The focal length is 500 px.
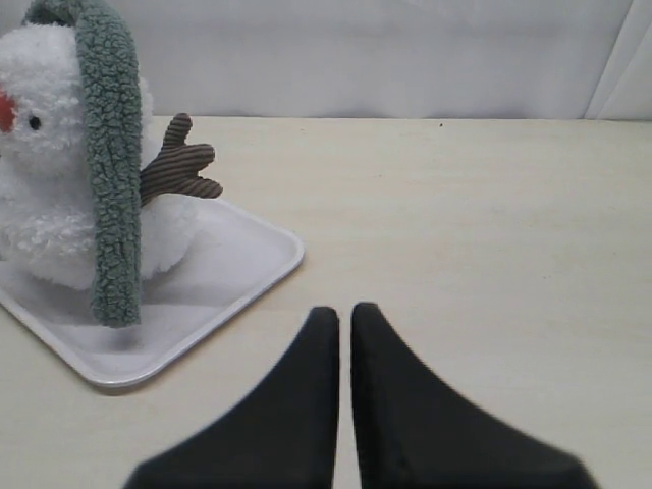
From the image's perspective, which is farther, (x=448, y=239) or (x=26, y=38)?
(x=448, y=239)

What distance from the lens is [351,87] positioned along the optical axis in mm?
656

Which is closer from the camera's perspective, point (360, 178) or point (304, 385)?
point (304, 385)

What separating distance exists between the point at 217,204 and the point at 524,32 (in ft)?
1.381

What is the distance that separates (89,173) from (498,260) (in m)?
0.325

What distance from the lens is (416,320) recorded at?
0.372 meters

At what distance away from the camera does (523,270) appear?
0.422 metres

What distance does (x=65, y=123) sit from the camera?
0.900ft

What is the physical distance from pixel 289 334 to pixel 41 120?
0.204 m

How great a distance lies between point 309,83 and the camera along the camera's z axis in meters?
0.656

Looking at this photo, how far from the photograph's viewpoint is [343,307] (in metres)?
0.381

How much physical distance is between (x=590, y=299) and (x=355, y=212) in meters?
0.213

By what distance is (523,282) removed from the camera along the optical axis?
41.0 cm

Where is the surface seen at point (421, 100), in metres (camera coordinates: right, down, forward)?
(0.127, -0.165, 0.665)

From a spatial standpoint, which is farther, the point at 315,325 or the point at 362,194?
the point at 362,194

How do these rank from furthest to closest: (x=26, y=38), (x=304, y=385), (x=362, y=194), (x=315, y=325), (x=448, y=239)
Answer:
(x=362, y=194), (x=448, y=239), (x=26, y=38), (x=315, y=325), (x=304, y=385)

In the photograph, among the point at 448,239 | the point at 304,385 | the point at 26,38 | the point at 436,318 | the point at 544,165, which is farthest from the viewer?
the point at 544,165

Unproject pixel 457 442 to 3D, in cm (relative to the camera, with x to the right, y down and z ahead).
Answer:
(1.6, 2.6, 6.1)

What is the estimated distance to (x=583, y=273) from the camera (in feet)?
1.382

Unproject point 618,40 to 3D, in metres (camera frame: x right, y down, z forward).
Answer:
(0.355, -0.223, 0.611)

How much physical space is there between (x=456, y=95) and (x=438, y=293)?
0.356 meters

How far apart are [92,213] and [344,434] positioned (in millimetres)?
202

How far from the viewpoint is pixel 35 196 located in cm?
30.9
